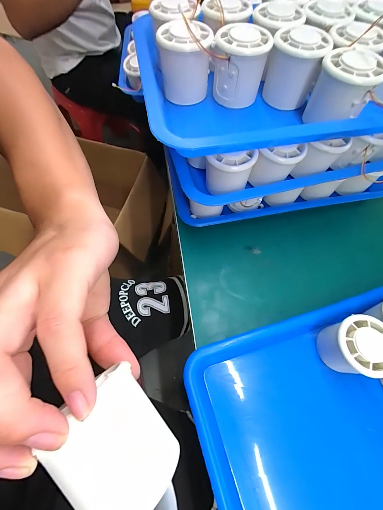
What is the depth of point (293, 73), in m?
0.233
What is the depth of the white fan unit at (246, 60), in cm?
26.0
